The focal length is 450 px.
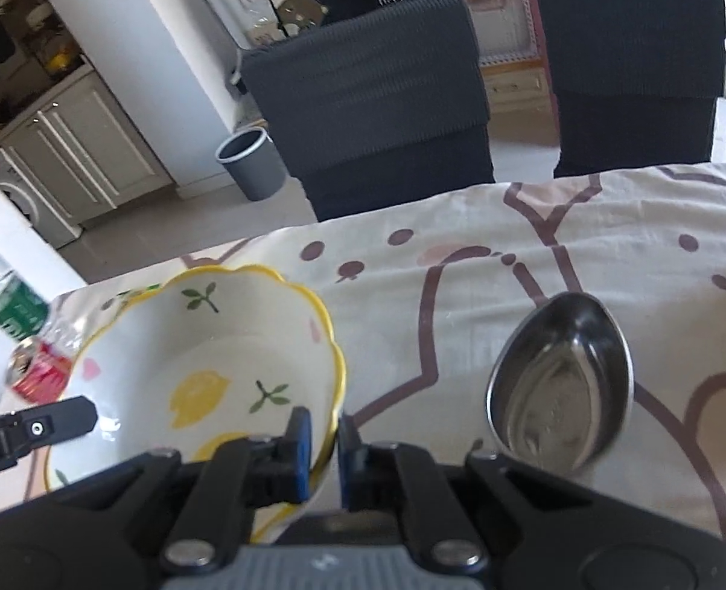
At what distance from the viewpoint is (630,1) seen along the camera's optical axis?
0.535 meters

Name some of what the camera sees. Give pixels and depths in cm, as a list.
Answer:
- small steel bowl (559, 387): 25.8 cm
- white ceramic bowl (215, 357): 18.7 cm

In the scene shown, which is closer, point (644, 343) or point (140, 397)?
point (140, 397)

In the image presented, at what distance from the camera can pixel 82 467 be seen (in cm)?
15.3

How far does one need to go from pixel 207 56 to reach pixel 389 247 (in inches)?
78.52

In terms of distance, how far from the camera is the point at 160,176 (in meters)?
2.235

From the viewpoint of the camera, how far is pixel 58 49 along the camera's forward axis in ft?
5.486

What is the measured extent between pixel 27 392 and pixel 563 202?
0.514 metres

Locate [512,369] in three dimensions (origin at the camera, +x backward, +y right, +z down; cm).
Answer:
(-25.3, 8.9, 4.2)

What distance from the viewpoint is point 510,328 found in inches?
12.15

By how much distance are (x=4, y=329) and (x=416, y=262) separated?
429 millimetres

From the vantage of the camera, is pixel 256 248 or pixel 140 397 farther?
pixel 256 248

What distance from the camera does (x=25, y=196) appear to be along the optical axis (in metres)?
2.179

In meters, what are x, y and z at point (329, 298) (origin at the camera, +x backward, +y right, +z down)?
(-0.381, -0.028, 0.003)

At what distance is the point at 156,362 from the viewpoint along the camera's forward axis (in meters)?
0.189

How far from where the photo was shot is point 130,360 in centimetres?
18.4

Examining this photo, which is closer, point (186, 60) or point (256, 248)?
point (256, 248)

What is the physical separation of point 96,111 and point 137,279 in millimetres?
2043
